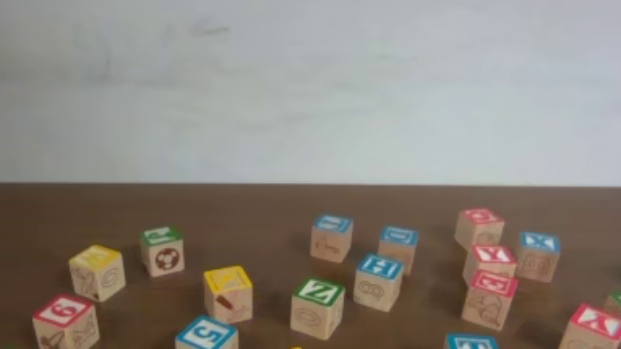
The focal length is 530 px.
### What gripper opening do I need for the yellow-faced cube located at (x=98, y=273)?
a. 6 centimeters b. 4 centimeters
b. 4 centimeters

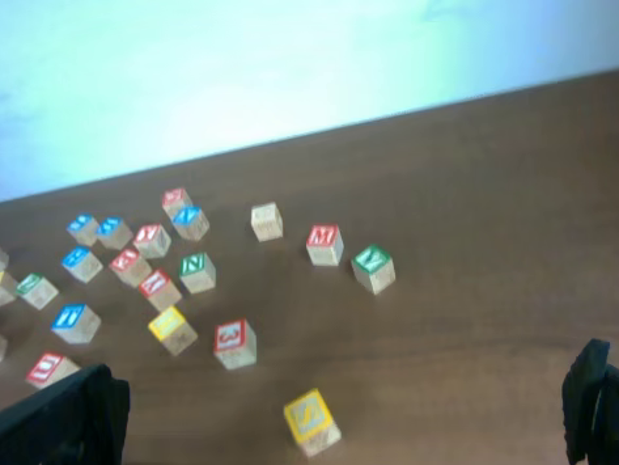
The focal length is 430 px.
### What gripper opening do I need for the pale cube located at (x=75, y=325)?
a. 4 centimeters b. 8 centimeters
a. 4 centimeters

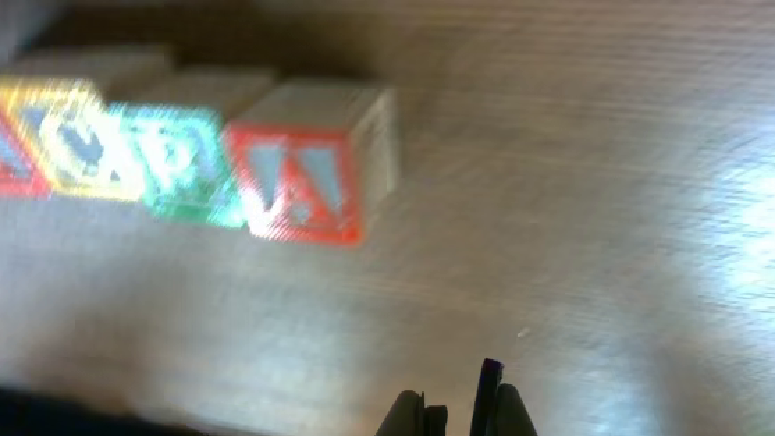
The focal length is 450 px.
### What gripper opening do I need for the cube located at (x=312, y=144)?
a. 2 centimeters b. 4 centimeters c. 17 centimeters d. 9 centimeters
b. 4 centimeters

